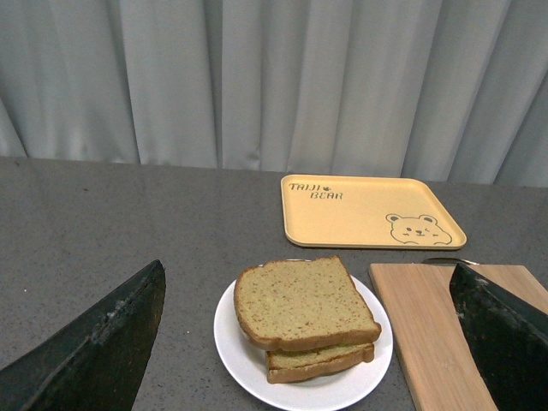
To bring the tool in line with the plate at (328, 393), nudge it right.
